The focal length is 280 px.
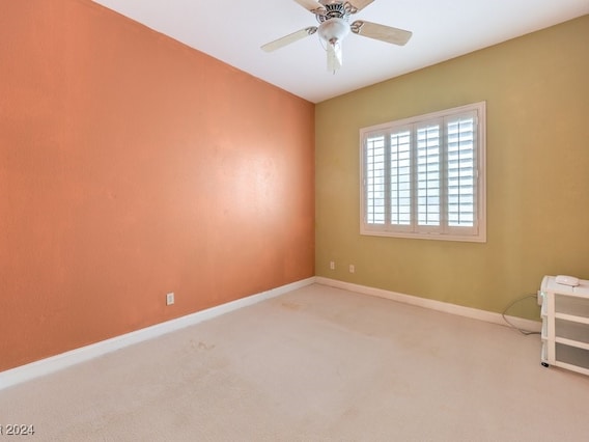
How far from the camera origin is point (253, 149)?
364 cm

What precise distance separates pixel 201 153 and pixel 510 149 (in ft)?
10.5

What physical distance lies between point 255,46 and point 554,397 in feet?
12.3

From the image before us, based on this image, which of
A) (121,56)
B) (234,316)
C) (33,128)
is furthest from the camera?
(234,316)

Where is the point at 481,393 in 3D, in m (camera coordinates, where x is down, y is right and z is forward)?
(1.11, 1.21, 1.75)

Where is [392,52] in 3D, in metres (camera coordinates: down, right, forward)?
(-1.80, 1.05, 2.95)

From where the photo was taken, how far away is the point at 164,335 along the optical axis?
2.75 m

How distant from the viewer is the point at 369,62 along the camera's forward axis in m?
3.18

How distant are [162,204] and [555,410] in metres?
3.33

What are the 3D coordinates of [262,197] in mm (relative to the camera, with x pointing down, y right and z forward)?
(-311, -412, 3770)

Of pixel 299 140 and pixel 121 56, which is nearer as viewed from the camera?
pixel 121 56

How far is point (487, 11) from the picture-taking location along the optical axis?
2322 mm

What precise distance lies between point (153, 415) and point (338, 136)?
381 centimetres

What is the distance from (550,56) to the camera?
2.49 metres

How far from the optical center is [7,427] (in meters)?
1.61

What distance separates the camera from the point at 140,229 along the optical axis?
267 cm

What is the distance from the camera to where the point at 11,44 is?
2.03m

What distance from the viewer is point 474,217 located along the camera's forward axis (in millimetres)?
2920

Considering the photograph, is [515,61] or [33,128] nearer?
[33,128]

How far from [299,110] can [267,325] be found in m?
3.09

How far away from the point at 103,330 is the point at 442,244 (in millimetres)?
3476

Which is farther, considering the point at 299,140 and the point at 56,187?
the point at 299,140

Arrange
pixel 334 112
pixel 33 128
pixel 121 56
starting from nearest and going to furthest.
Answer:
pixel 33 128 → pixel 121 56 → pixel 334 112
